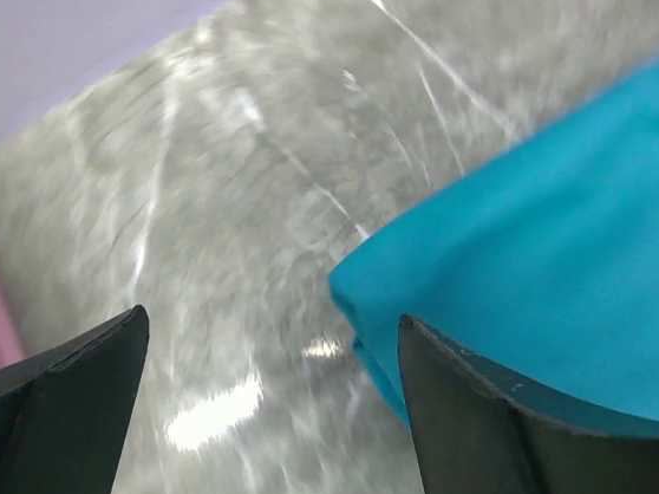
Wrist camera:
- the teal cloth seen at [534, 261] horizontal offset from tool tip: 12 cm right
- the teal cloth forward distance from tips along the gripper's pointing direction: 6 cm
